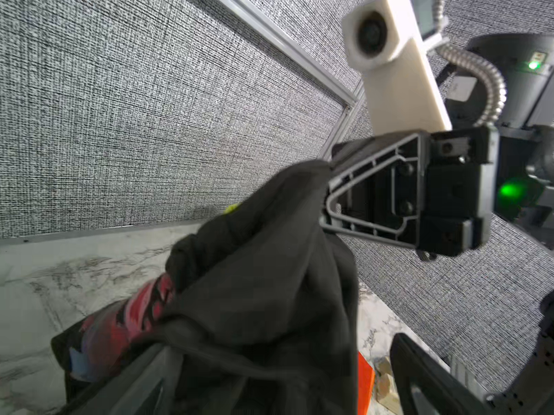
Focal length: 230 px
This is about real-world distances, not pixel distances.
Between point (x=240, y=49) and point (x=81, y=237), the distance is 482 mm.
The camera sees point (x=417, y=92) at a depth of 140 mm.
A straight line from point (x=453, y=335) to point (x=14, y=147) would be 1131 mm long.
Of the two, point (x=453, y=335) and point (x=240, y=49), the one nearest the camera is point (x=240, y=49).
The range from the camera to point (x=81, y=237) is 458 mm.
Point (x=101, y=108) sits 421 mm from the camera.
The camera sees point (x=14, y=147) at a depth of 378 mm.
